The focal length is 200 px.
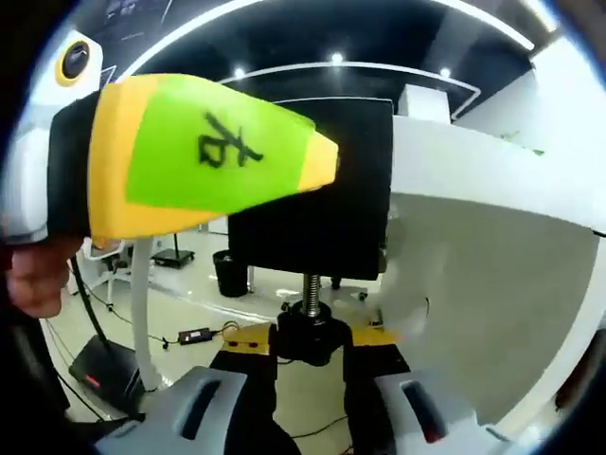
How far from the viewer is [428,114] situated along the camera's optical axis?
238.7cm

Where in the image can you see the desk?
(492,180)

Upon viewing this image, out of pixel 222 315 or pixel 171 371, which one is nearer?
pixel 171 371

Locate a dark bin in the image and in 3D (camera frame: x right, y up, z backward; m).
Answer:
[229,272], at (-0.561, -0.308, -1.263)

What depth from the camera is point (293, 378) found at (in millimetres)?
659

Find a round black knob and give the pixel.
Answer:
(308, 336)

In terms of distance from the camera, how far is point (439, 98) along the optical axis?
2.278 meters

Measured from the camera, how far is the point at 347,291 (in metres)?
1.469

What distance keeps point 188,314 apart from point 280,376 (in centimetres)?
72.5

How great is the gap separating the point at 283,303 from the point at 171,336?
74.5 cm

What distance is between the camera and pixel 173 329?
821mm

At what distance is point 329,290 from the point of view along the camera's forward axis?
147.5 cm

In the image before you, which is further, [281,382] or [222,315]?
[222,315]

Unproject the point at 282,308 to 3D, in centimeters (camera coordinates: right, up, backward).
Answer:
(-18.6, -51.8, -119.6)

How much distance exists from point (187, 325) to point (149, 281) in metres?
0.804

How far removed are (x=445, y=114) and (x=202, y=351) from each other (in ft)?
13.059

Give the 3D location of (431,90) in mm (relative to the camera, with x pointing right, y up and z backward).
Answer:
(1973, 2260, -2278)

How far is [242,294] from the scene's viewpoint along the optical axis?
1345mm

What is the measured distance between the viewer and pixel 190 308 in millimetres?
1062
